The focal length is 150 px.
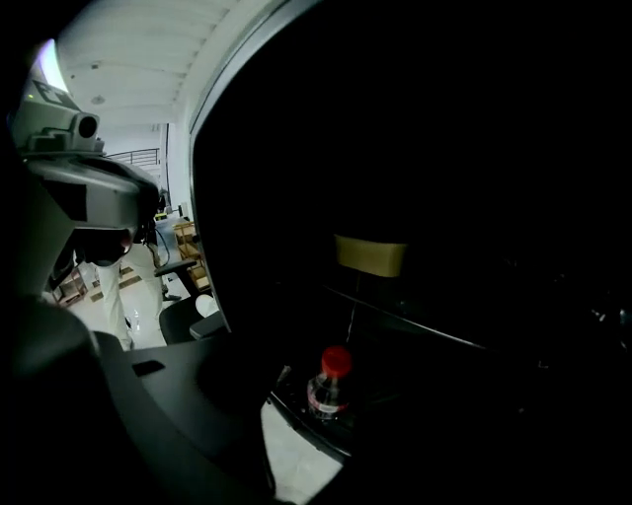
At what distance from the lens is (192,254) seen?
144.1 centimetres

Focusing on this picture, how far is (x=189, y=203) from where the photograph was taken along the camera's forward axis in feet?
5.501

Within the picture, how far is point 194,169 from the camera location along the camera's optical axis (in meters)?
0.100

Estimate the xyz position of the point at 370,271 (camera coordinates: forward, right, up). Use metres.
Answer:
(0.186, 0.067, -0.024)

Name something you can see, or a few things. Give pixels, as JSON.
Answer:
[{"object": "red cap", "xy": [336, 362]}]

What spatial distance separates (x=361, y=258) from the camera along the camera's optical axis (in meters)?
0.185

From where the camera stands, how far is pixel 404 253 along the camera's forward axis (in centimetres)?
16.6

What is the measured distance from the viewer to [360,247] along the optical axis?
7.06 inches

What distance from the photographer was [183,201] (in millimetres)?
1724

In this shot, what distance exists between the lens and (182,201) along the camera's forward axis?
5.697ft
